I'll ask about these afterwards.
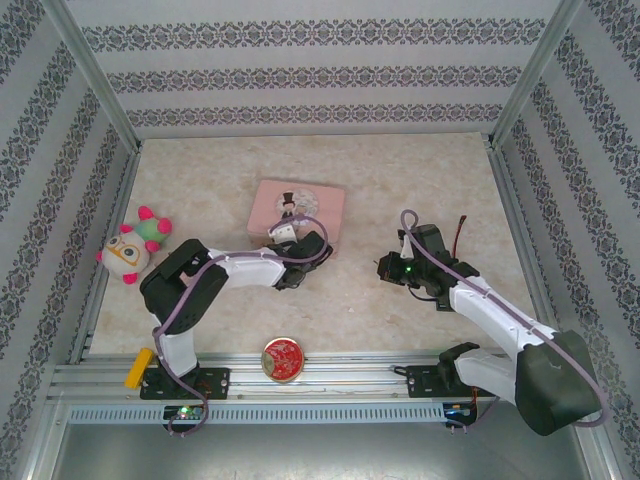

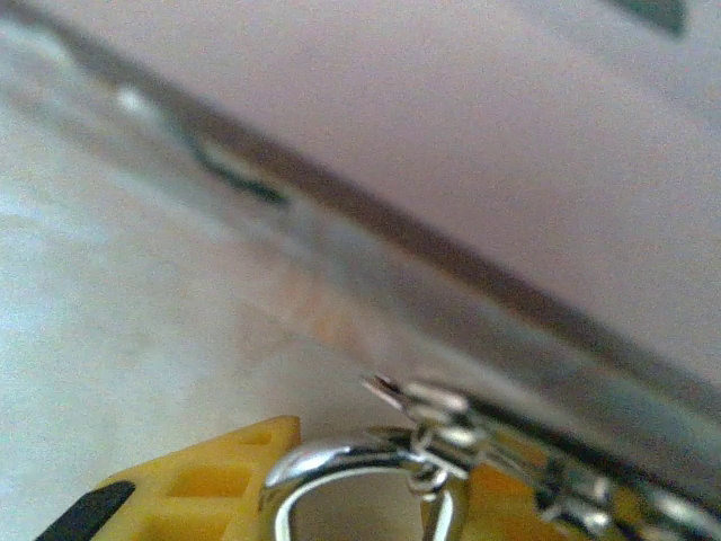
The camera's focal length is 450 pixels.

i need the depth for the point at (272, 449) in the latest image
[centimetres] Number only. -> 7.5
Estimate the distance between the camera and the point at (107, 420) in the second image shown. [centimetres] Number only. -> 9.3
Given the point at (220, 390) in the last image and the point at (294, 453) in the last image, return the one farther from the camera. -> point at (220, 390) in the last image
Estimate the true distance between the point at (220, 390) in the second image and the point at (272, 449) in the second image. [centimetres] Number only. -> 2.7
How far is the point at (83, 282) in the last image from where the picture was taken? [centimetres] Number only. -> 9.7
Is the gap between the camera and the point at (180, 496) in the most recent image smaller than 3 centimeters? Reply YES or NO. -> NO
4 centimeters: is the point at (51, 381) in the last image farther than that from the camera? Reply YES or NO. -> YES
